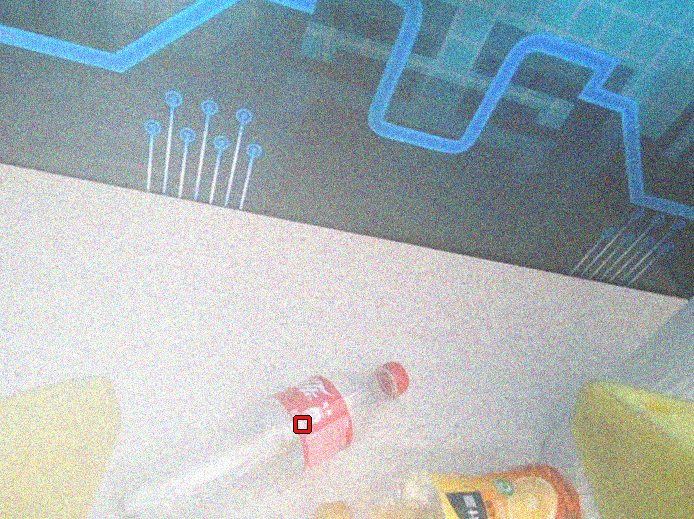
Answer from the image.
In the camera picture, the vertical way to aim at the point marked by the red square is down.
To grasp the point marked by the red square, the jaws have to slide left.
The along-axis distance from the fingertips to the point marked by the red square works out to 163 mm.
